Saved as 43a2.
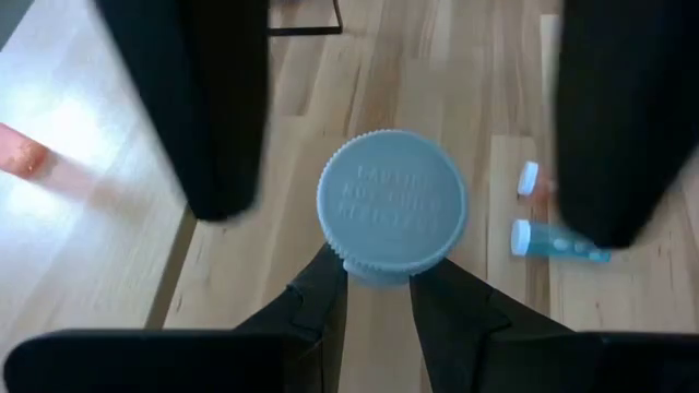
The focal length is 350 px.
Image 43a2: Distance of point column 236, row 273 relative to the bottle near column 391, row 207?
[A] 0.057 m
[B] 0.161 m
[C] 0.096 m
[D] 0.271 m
D

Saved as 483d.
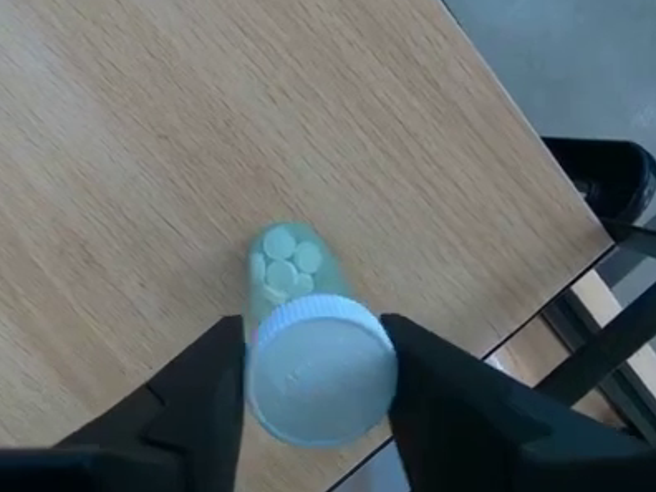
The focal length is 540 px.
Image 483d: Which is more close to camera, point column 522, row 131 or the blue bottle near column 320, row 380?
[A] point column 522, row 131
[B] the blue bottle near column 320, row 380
B

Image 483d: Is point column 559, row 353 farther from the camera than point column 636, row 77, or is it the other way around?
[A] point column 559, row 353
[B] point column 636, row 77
B

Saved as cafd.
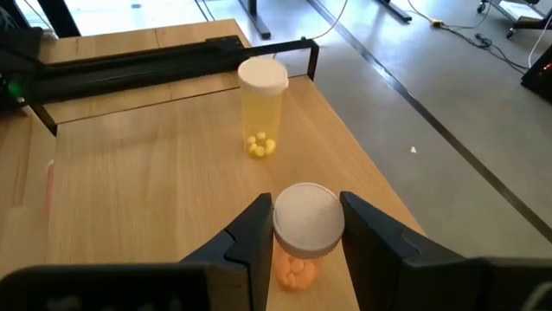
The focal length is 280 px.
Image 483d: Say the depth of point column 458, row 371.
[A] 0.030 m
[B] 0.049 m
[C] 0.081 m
C

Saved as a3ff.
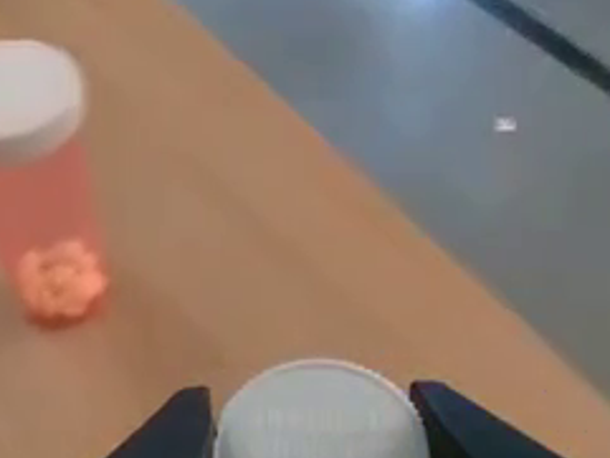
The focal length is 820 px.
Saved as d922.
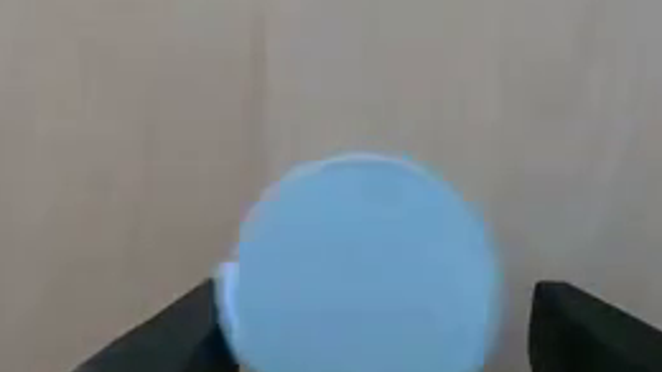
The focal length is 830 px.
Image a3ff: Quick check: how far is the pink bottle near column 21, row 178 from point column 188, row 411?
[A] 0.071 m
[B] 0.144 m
A

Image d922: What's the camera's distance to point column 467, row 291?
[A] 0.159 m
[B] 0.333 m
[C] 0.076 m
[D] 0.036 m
C

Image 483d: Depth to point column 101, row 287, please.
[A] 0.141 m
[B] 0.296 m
A

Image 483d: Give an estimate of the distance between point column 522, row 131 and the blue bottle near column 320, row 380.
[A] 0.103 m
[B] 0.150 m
A

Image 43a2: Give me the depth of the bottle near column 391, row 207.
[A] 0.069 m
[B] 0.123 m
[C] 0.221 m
A

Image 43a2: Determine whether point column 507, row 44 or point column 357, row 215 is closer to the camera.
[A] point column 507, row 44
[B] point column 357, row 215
B

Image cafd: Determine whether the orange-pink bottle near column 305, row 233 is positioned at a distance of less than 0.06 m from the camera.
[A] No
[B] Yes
A

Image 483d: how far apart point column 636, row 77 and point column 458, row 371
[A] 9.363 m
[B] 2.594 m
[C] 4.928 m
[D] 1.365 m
D

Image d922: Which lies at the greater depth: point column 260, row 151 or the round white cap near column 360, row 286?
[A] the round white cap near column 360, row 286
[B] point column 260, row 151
B

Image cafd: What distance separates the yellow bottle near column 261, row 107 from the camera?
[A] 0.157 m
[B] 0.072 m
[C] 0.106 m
A

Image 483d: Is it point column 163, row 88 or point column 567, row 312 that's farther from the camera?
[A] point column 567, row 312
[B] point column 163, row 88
A

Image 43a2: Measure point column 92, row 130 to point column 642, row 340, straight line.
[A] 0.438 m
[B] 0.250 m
B

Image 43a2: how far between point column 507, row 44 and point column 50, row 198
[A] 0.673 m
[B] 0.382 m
B

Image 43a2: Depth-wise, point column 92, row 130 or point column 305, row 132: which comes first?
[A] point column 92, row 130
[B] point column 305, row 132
A

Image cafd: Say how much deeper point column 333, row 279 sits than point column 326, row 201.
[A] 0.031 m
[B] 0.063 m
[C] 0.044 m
C

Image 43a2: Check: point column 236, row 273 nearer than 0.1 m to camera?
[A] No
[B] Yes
A

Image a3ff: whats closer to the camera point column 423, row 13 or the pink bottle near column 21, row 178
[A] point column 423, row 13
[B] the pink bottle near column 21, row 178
B

